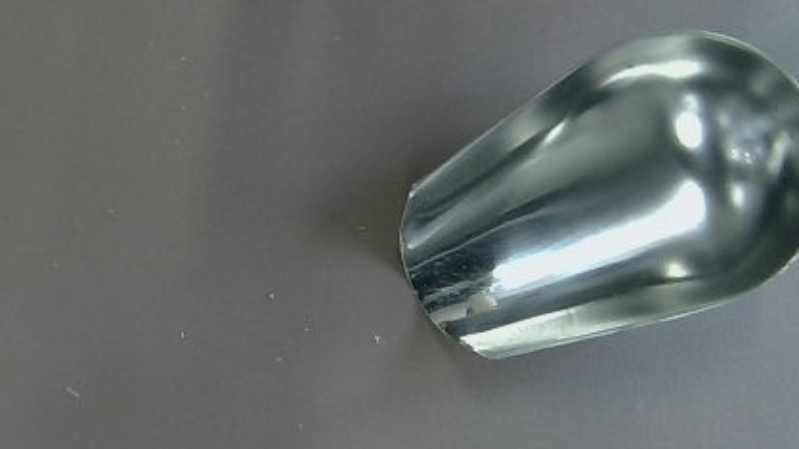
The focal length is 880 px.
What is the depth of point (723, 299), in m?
0.324
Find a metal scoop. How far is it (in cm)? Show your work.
Pixel: (652, 186)
Opposite edges: (642, 40), (704, 306)
Apparent size = sqrt((704 - 642)**2 + (306 - 40)**2) = 273 px
True size ~ 10.1 cm
Depth = focal length * true size / apparent size = 880 * 10.1 / 273 = 32.6 cm
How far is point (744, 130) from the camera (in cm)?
31.8
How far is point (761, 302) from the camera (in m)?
0.338
